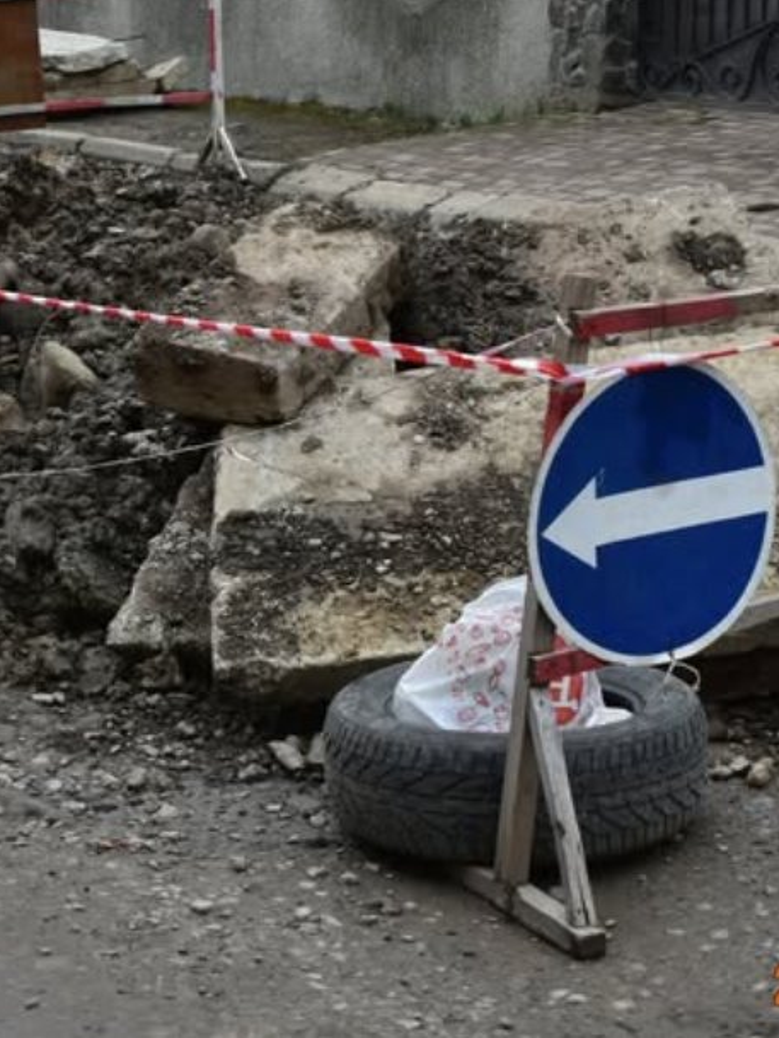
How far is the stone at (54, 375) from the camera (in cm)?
863.3
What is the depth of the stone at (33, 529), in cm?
769.5
